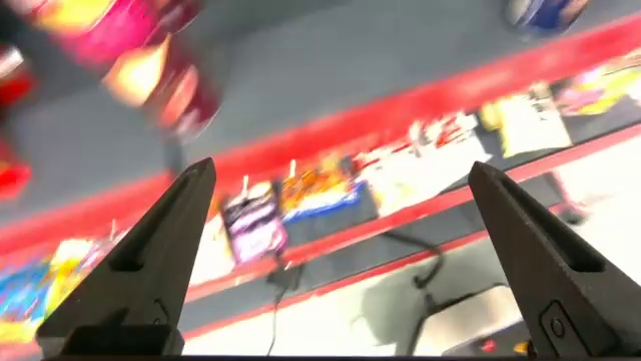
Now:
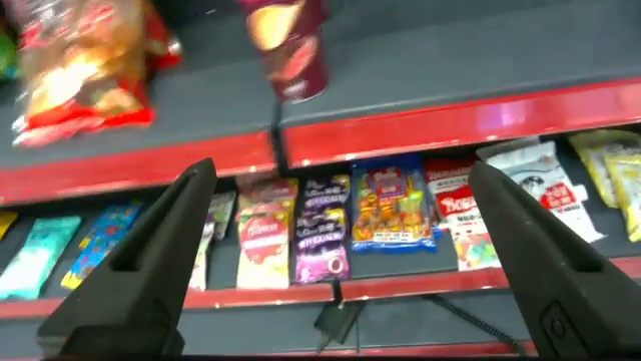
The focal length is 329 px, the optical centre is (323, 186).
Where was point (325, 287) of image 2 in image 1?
[268, 259]
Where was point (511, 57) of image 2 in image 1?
[389, 51]
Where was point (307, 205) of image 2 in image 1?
hidden
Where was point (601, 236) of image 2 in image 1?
[490, 156]
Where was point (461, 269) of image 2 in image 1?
[382, 215]
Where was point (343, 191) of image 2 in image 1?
hidden
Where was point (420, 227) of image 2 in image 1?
[340, 184]
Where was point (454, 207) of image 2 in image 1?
[367, 159]
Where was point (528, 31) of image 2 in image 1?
[401, 15]
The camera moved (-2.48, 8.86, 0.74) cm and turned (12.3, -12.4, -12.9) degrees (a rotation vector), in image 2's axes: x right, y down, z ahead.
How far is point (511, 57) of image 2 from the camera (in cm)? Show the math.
Same point in image 1: (389, 51)
Lens distortion: small
With the camera's turn undone = (389, 51) rotated by (-12.3, 12.4, 12.9) degrees = (483, 147)
Parallax in y = 147 - 57 = 90 px
Pixels from centre = 147 - 186 = -39 px
Depth = (focal length * move down - pixels from centre * move ahead) / parallax = (329 * 8.86 - (-39) * 0.74) / 90 = (2914.94 - (-28.86)) / 90 = 2943.8 / 90 = 32.7 cm
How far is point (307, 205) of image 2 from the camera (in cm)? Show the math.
Same point in image 1: hidden, so can't triangulate
Estimated depth ≈ 76.4 cm
